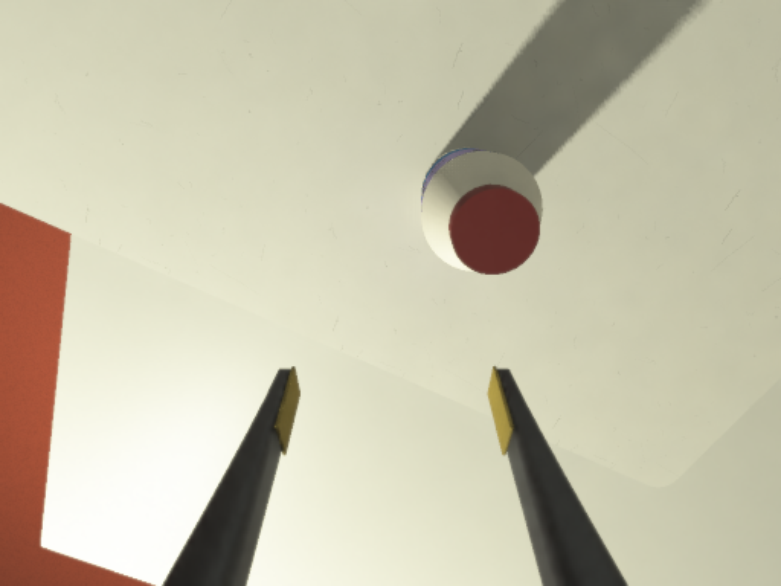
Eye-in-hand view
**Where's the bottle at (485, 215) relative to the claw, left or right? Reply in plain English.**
To line up with the bottle at (485, 215), the gripper must shift right.

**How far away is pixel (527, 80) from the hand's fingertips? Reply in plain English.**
From the fingertips, the distance to pixel (527, 80) comes to 18 cm.

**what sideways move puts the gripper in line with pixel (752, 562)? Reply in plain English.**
For the fingers to line up with pixel (752, 562), the hand should shift 31 cm right.

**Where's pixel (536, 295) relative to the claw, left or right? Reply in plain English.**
The side of the gripper that pixel (536, 295) is on is the right.

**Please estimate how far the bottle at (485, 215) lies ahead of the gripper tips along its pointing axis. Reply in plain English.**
Along where the gripper points, the separation between its tips and the bottle at (485, 215) is 4 cm.

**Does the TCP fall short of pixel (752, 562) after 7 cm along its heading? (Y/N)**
N

